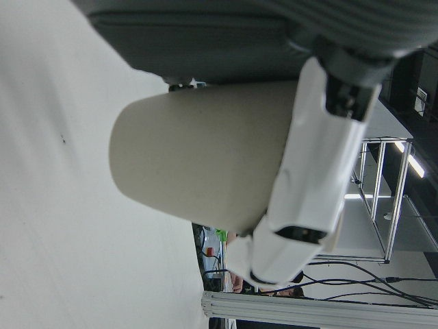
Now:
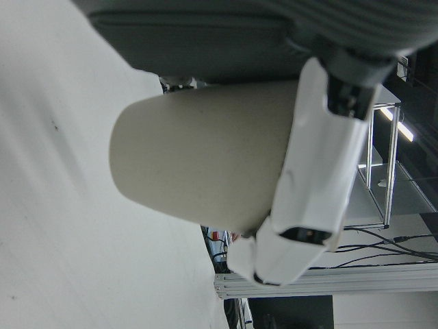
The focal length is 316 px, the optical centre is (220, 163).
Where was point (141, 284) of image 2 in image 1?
[126, 295]
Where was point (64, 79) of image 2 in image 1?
[77, 94]
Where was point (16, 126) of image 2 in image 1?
[26, 136]
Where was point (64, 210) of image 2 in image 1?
[60, 217]
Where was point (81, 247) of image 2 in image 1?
[72, 253]
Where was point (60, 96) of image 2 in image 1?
[71, 110]
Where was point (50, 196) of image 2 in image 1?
[49, 203]
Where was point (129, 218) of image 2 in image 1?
[123, 229]
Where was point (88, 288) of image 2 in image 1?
[73, 294]
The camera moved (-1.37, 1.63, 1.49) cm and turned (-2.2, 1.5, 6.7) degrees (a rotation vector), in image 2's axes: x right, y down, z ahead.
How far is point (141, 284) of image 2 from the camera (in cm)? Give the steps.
Match in image 1: (126, 295)
Lens distortion: small
Corrected for the turn = (126, 295) rotated by (2.2, -1.5, -6.7) degrees = (134, 292)
Shift in y = 292 − 284 = 8 px, too small to triangulate
Depth by eye ≈ 42.5 cm
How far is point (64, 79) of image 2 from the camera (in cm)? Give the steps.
Match in image 1: (77, 94)
Lens distortion: small
Corrected for the turn = (77, 94) rotated by (2.2, -1.5, -6.7) degrees = (58, 98)
Shift in y = 98 − 79 = 19 px
Pixels from centre = 98 − 163 = -65 px
Depth = (focal length × move down − pixels from centre × move ahead) ÷ shift = (316 × 1.63 − (-65) × 1.49) ÷ 19 = (515.08 − (-96.85)) ÷ 19 = 611.93 ÷ 19 = 32.2 cm
